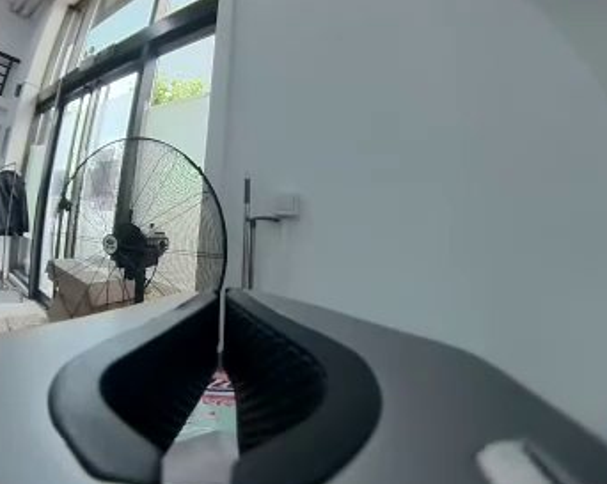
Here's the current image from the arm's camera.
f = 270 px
[request] State how much farther from the camera pixel (71, 9) is than pixel (302, 265). A rough figure will do.
[reply] approx. 1107 millimetres
[request] Is pixel (265, 181) less than 2000 millimetres from the camera?
[reply] yep
[request] Which object lies further away from the lens, pixel (64, 119) or pixel (402, 233)?
[reply] pixel (64, 119)
[request] Tell me the distance between the camera and pixel (361, 181). A rough figure will do.
[reply] approx. 892 millimetres
